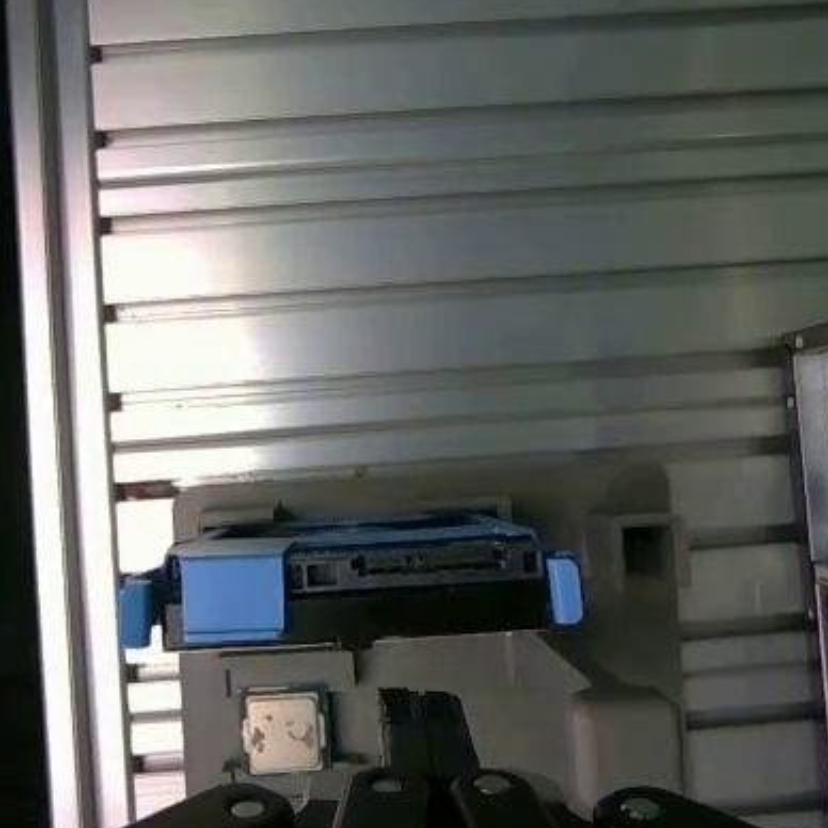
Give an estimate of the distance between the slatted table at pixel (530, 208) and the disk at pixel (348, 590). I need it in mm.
approx 228 millimetres
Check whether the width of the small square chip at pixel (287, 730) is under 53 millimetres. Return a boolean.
True
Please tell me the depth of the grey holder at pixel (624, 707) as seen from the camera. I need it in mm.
The grey holder at pixel (624, 707) sits about 229 millimetres away.
